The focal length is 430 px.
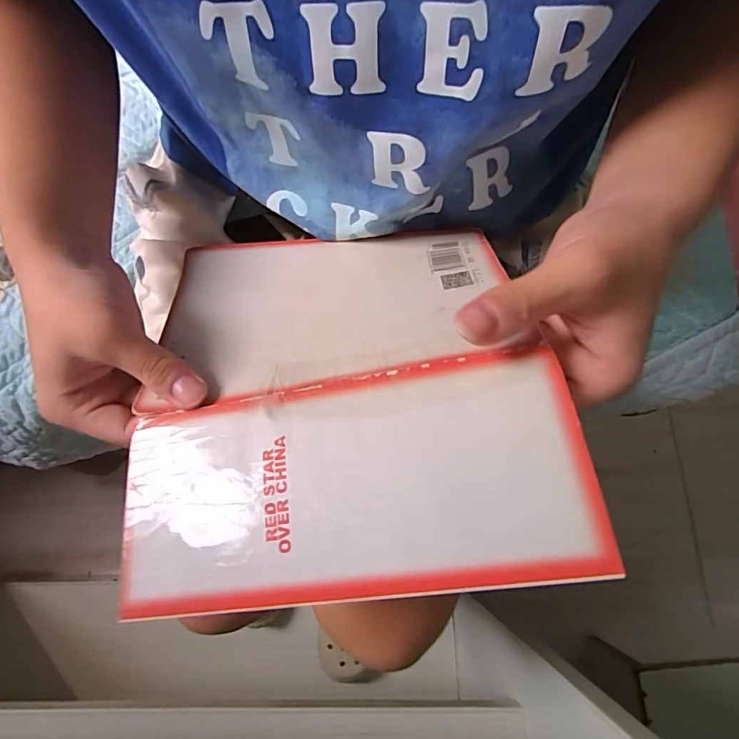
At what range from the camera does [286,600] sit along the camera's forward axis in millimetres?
174

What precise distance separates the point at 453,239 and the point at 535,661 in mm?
417

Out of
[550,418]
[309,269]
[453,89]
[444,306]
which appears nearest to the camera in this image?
[550,418]

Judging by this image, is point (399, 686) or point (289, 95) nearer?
point (289, 95)

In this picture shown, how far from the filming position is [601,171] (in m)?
0.24

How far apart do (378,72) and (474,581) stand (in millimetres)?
228

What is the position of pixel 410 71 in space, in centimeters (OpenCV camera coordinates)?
(1.8, -13.8, 21.1)

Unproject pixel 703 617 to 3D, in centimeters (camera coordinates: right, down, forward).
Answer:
(68.0, 51.1, 90.5)

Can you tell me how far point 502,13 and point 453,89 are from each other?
3.2 centimetres

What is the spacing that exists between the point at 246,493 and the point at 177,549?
0.134ft

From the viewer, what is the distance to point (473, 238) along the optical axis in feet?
0.99

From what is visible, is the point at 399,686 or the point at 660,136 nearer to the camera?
the point at 660,136

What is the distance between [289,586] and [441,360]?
0.12 m

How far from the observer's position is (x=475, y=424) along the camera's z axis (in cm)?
18.9

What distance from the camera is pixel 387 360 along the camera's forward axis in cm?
21.6

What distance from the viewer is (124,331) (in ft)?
0.70

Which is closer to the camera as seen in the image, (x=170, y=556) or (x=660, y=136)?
(x=170, y=556)

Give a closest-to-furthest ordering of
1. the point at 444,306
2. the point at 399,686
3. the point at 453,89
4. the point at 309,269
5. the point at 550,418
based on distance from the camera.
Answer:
the point at 550,418
the point at 453,89
the point at 444,306
the point at 309,269
the point at 399,686

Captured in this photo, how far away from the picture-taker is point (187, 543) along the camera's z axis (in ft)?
0.63

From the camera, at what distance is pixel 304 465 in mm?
197

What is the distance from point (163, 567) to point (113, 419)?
86mm

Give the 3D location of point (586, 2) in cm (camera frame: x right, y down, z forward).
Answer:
(8.2, -13.9, 17.8)

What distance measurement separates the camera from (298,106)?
225mm
